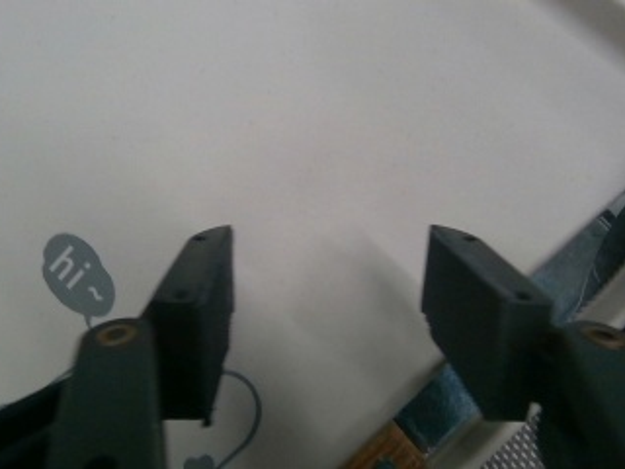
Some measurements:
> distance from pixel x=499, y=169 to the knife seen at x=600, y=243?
0.036 m.
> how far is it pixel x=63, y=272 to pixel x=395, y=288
0.107 m.
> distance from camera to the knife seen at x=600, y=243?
0.130 m.
